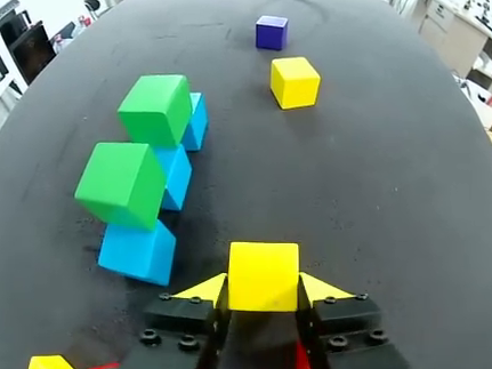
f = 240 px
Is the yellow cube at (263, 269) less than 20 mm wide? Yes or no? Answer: No.
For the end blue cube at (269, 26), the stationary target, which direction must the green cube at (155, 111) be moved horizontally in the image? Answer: Right.
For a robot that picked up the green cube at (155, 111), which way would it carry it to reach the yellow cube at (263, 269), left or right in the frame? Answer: Right.
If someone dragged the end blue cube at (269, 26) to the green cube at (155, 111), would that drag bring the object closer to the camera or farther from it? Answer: Closer.
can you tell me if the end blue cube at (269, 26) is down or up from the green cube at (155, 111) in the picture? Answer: Up.
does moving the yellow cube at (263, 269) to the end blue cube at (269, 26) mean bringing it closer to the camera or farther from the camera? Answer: Farther.
